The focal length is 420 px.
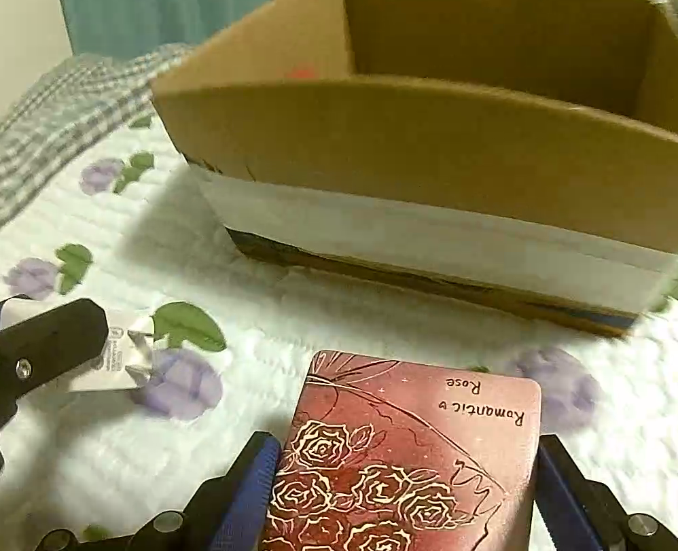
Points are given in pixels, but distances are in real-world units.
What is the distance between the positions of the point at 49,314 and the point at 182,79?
0.119 meters

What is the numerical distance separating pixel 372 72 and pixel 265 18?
0.122 metres

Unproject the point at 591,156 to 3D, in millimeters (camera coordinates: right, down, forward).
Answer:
(69, -36, 100)

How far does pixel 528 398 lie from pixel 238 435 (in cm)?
11.7

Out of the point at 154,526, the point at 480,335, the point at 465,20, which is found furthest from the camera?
the point at 465,20

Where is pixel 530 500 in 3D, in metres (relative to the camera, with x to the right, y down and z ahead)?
(0.048, 0.057, 0.087)

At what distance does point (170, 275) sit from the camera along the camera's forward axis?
0.227 m

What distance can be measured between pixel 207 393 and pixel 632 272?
0.183m

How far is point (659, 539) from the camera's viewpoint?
51mm

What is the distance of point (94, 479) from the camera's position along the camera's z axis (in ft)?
0.485

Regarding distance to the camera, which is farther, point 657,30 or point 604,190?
point 657,30

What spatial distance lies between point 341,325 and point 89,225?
203 mm

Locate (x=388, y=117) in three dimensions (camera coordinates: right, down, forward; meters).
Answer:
(0.014, -0.048, 0.121)

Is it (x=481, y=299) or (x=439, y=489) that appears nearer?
(x=439, y=489)

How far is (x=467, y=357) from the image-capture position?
0.559ft

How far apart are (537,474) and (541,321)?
95 millimetres

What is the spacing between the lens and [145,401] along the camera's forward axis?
17.5cm

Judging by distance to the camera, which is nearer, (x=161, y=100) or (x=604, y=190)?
(x=604, y=190)

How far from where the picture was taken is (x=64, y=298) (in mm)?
220

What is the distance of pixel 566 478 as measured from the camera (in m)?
0.079

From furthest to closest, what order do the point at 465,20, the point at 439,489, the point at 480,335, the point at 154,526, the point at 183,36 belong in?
the point at 183,36 > the point at 465,20 > the point at 480,335 > the point at 439,489 > the point at 154,526

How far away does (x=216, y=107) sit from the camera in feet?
0.475

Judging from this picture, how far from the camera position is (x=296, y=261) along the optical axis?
214 millimetres
